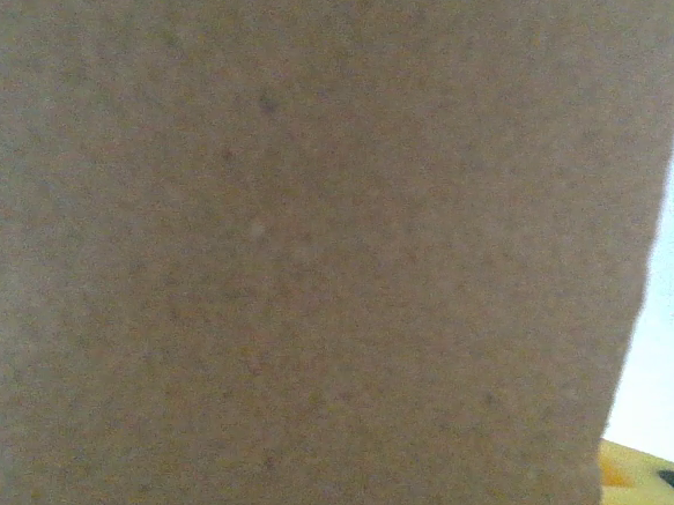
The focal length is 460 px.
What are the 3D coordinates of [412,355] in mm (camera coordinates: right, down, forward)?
(8, 11, 47)

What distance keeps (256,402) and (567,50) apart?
46 mm

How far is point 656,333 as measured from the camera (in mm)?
300

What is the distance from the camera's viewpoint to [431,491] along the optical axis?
0.050 meters

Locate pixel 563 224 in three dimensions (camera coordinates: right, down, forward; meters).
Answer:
(0.024, -0.003, 0.048)

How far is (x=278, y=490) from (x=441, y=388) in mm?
20

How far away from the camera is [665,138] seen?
4.8 cm

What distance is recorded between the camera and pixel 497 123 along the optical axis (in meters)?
0.044

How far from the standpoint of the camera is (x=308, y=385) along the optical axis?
0.149 ft

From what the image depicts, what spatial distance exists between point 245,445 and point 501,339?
29 mm

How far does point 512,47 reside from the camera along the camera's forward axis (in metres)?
0.043

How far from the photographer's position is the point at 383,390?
47 millimetres

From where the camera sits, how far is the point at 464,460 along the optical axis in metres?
0.050

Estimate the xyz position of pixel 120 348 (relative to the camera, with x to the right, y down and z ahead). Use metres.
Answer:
(-0.020, 0.009, 0.042)

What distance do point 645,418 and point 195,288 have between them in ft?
1.191

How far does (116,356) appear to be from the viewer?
42 mm

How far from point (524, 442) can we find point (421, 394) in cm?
1.5
